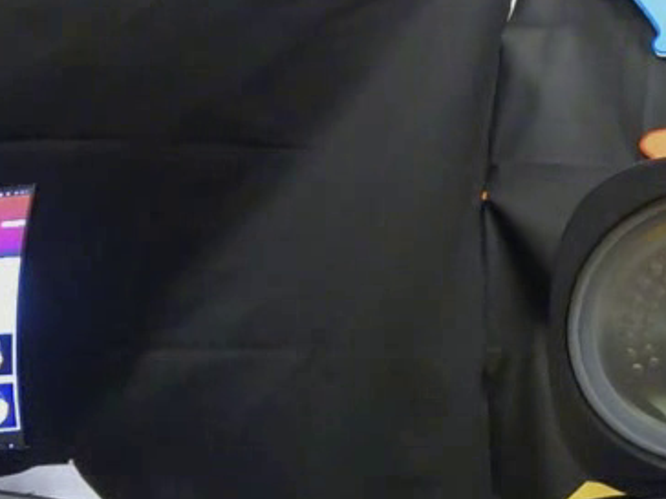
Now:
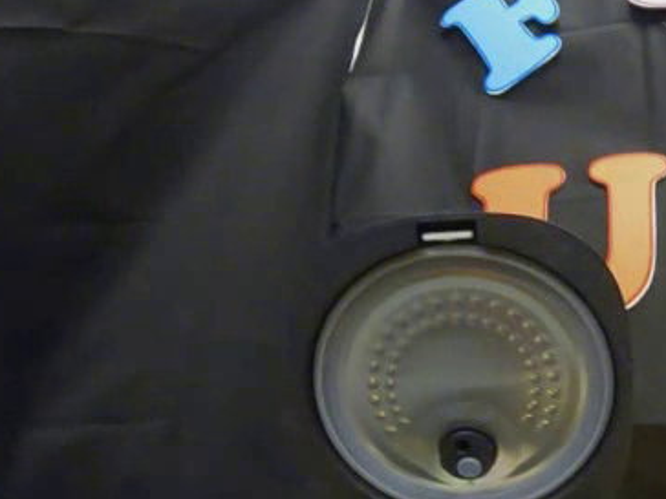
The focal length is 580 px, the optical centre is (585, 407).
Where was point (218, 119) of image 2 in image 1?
[376, 55]
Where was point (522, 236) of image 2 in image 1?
out of view
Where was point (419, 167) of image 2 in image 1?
[585, 120]
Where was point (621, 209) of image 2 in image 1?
out of view
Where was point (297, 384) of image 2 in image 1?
[549, 312]
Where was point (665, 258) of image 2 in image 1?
out of view
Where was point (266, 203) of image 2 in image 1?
[423, 143]
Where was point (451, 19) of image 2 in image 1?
out of view
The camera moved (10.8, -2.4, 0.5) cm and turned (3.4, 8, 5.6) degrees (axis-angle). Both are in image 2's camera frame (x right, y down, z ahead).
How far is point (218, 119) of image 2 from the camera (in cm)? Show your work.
In image 1: (376, 55)
Lens distortion: too large to triangulate
Estimated depth ≈ 70.9 cm
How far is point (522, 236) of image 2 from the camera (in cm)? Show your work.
In image 1: out of view, so can't triangulate
Estimated depth ≈ 31.0 cm
